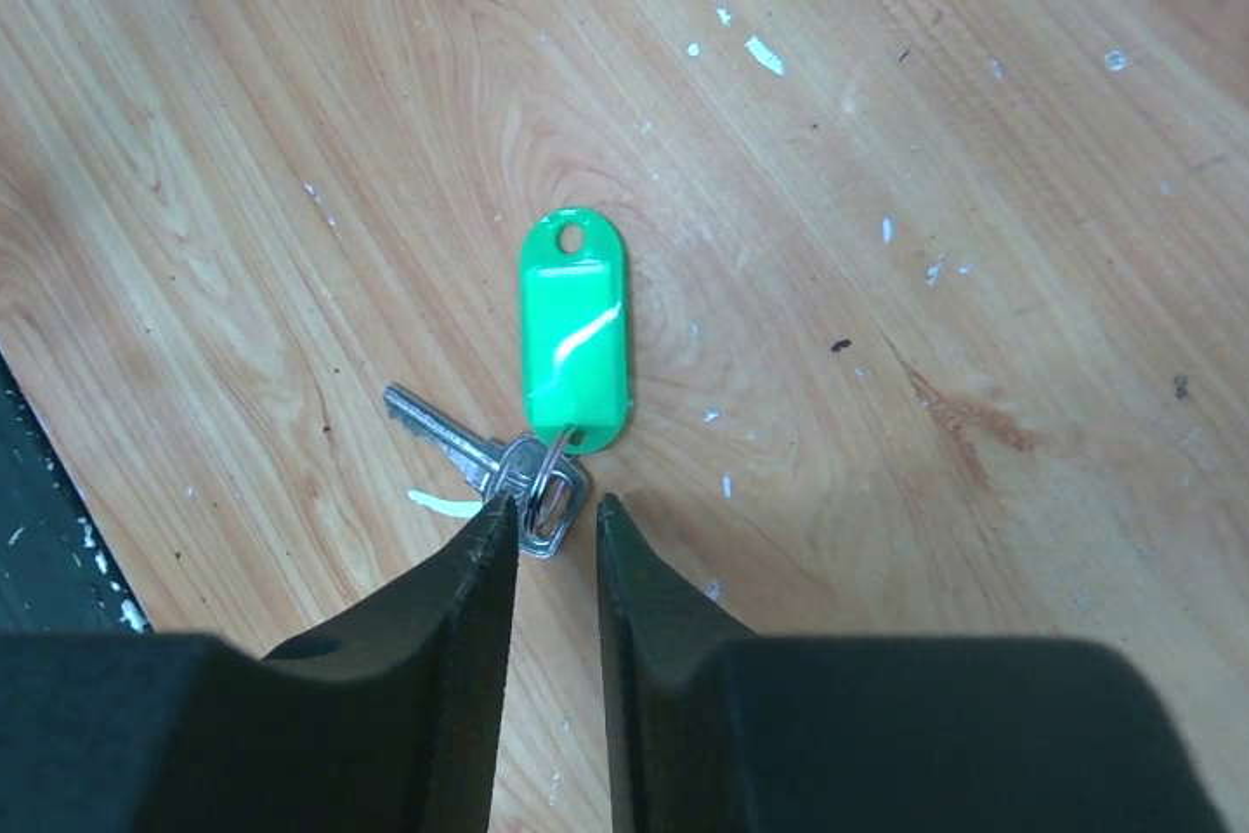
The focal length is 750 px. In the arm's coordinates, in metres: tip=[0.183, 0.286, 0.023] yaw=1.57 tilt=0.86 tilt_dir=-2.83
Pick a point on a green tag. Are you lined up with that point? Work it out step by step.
Green tag: at (573, 330)
Spot straight below the gripper: (560, 507)
Gap right in the image ~ 0.004 m
Gap up in the image ~ 0.036 m
Image right, in the arm's axes = (cos(yaw), sin(yaw)) = (cos(1.57), sin(1.57)) = (0.001, 1.000)
Image up, in the arm's axes = (-sin(yaw), cos(yaw)) = (-1.000, 0.001)
Move = gap right * image right + gap up * image up = 0.004 * (0.001, 1.000) + 0.036 * (-1.000, 0.001) = (-0.036, 0.004) m
Target = tip + move = (0.183, 0.286) + (-0.036, 0.004) = (0.147, 0.290) m
Length of the move = sqrt((-0.036)**2 + 0.004**2) = 0.036 m
Lined up (within 0.02 m)? 0.036 >= 0.02, so no
